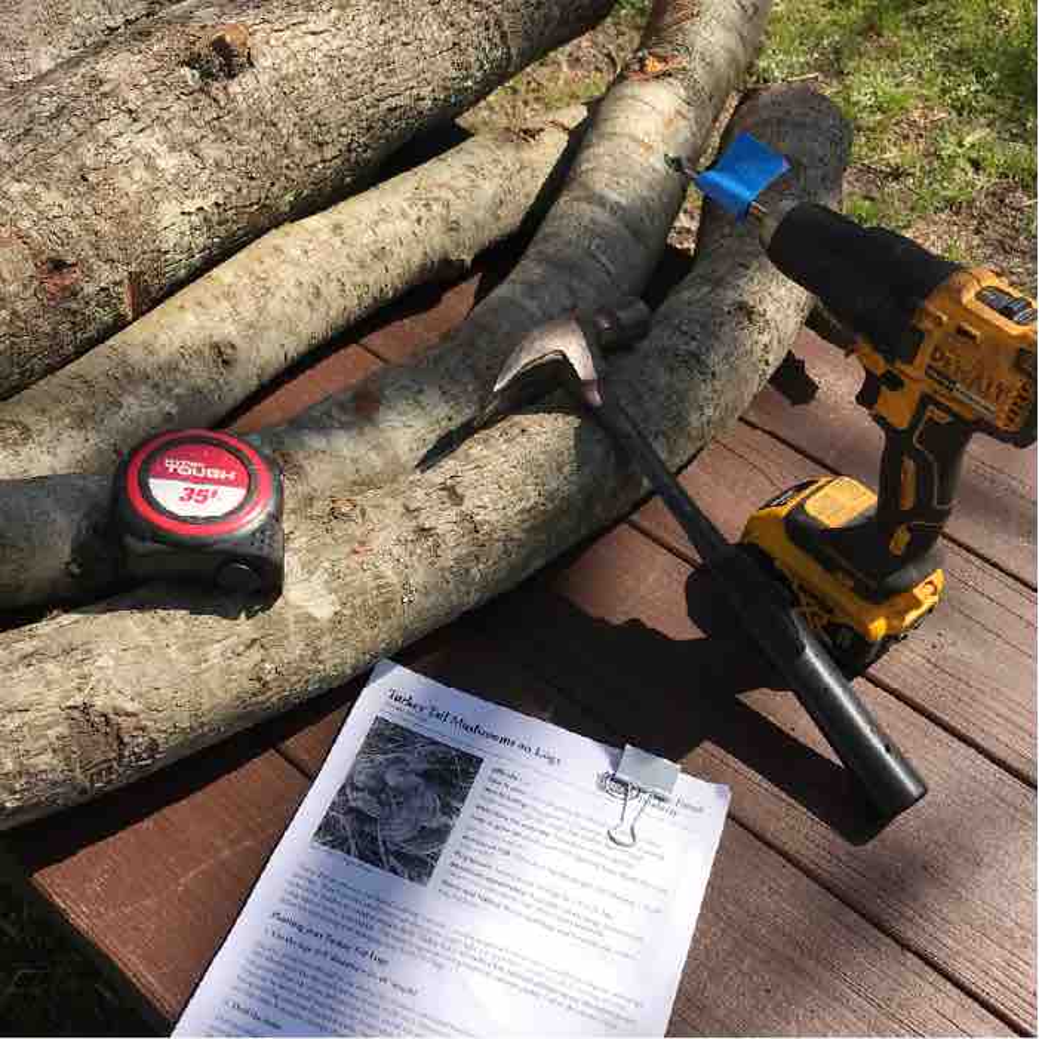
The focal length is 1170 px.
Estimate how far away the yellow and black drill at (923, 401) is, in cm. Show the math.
Edge pixels: (887, 228), (849, 670)
Physical span across the line of sight: about 23.2 cm
Apparent span = sqrt((887 - 849)^2 + (670 - 228)^2) = 444 px
Depth = focal length * physical span / apparent span = 1170 * 23.2 / 444 = 61.1 cm
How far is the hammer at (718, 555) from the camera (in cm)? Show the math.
Edge pixels: (504, 361), (925, 795)
Physical span across the line of sight: about 34.9 cm
Apparent span = sqrt((925 - 504)^2 + (795 - 361)^2) = 605 px
Depth = focal length * physical span / apparent span = 1170 * 34.9 / 605 = 67.5 cm
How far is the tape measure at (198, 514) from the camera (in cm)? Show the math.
Edge pixels: (113, 510), (283, 510)
Physical span across the line of sight: about 8.8 cm
Apparent span = 283 - 113 = 170 px
Depth = focal length * physical span / apparent span = 1170 * 8.8 / 170 = 60.6 cm
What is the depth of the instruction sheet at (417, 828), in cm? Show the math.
Edge pixels: (174, 1033), (726, 790)
Physical span across the line of sight: about 31.5 cm
Apparent span = sqrt((726 - 174)^2 + (1033 - 790)^2) = 603 px
Depth = focal length * physical span / apparent span = 1170 * 31.5 / 603 = 61.1 cm
